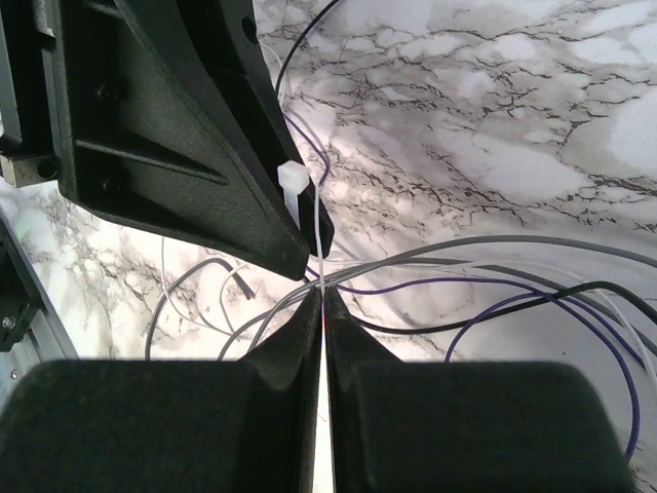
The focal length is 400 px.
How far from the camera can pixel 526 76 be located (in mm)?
200

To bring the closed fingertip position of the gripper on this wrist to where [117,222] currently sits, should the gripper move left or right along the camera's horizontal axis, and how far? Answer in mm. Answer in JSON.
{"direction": "left", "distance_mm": 65}

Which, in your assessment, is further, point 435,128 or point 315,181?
point 315,181

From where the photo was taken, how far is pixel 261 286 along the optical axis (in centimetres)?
25.6

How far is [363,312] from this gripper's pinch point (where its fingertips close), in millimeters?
76

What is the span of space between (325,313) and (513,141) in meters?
0.14

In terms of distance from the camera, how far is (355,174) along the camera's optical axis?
0.782 ft

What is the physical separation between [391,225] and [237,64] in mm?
120

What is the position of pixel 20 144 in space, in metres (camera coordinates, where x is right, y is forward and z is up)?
(-0.096, 0.124, 0.032)

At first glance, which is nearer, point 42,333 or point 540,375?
point 540,375

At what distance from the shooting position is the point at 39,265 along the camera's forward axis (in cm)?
40.1

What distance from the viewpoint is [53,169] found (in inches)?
5.19

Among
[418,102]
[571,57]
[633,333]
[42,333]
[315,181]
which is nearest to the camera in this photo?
[633,333]

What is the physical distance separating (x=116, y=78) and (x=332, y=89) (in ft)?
0.53

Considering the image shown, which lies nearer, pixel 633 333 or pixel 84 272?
pixel 633 333

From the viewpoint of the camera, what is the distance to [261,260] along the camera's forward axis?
0.417 ft

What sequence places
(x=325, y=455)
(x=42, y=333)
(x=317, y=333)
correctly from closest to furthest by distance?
(x=325, y=455) < (x=317, y=333) < (x=42, y=333)

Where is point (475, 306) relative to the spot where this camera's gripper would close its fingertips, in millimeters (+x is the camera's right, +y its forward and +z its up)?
(75, 42, -10)

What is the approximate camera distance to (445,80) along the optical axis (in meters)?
0.22

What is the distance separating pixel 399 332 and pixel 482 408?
180 mm

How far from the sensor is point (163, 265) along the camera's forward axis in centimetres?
30.5

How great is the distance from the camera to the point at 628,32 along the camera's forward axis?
0.594 ft

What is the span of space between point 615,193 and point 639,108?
39 mm

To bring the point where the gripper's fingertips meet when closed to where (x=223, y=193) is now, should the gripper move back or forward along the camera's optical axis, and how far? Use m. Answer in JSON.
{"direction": "back", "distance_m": 0.026}

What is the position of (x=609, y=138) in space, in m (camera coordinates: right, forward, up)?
(0.124, 0.177, 0.049)

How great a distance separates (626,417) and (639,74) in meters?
0.15

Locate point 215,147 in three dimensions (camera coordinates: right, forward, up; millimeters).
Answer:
(-34, 117, 29)
